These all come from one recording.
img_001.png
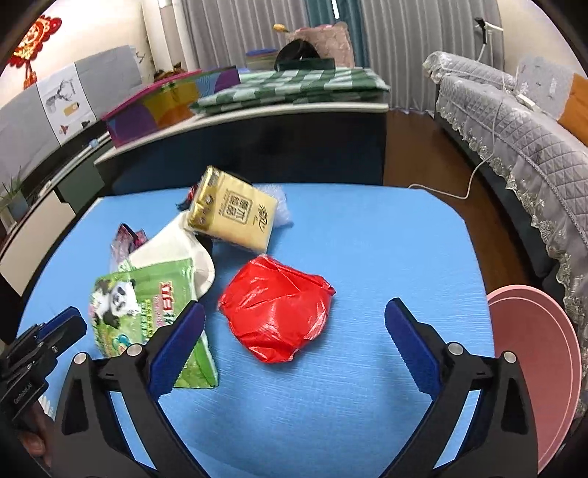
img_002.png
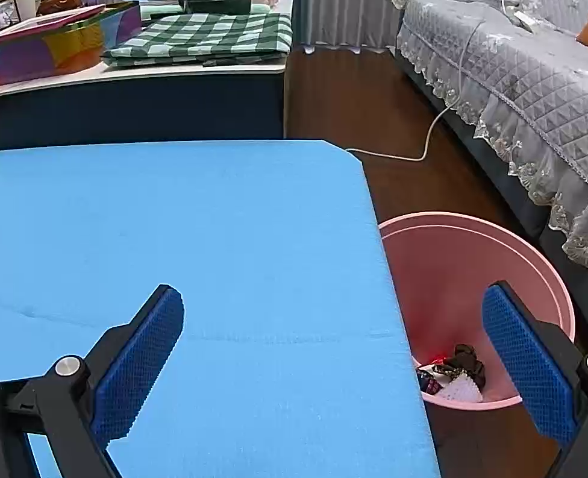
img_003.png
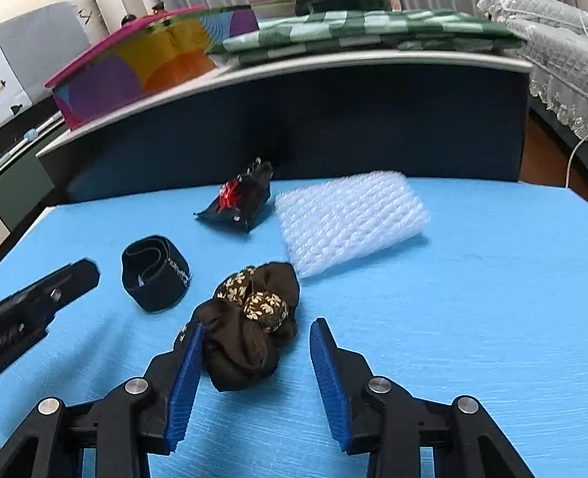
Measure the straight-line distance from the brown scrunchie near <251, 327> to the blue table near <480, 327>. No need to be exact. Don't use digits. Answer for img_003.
five inches

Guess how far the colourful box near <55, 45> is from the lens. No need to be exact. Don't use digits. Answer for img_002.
sixteen inches

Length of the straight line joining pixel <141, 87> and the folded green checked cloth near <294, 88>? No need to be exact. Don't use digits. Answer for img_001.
seventy inches

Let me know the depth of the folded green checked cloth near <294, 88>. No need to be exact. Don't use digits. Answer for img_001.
eight inches

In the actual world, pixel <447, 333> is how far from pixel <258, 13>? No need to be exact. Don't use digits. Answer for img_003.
thirty inches

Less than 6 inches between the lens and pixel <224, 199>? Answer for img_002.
no

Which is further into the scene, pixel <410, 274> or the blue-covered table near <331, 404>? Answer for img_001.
pixel <410, 274>

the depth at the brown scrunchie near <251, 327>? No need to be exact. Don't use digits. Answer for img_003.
five inches

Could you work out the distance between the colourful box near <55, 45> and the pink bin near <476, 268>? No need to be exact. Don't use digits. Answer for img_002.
twenty-six inches

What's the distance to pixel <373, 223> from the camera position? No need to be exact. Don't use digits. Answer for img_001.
eight inches

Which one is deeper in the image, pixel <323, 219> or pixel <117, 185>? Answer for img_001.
pixel <117, 185>

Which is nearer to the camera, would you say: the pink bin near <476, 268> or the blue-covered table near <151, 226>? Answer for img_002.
the blue-covered table

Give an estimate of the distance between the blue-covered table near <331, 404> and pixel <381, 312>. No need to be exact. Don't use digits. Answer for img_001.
three inches

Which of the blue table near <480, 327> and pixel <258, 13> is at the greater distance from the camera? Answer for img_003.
pixel <258, 13>

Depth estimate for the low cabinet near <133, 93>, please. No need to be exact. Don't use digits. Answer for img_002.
seventeen inches

